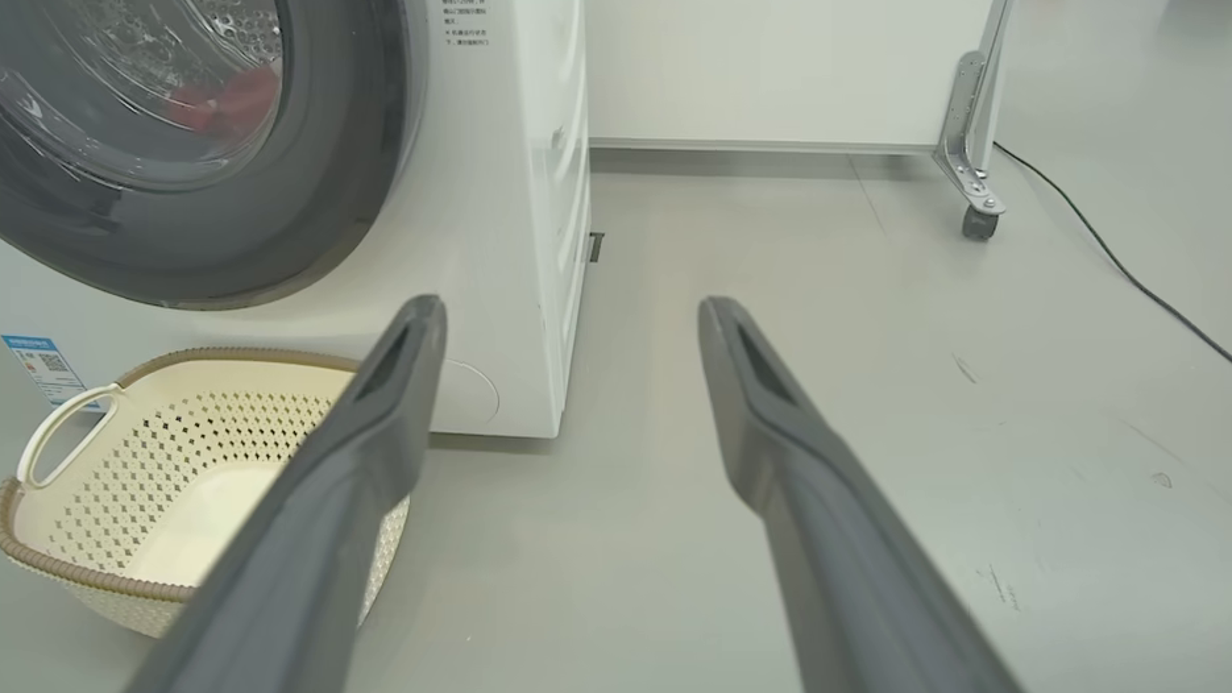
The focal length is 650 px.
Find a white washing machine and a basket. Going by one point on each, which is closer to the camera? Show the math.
White washing machine: at (332, 153), depth: about 44.2 cm
Basket: at (121, 525), depth: about 57.3 cm
Compare the depths: 44.2 < 57.3
Answer: white washing machine
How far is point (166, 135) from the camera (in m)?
0.557
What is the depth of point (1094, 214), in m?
1.034
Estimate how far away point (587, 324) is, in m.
0.861
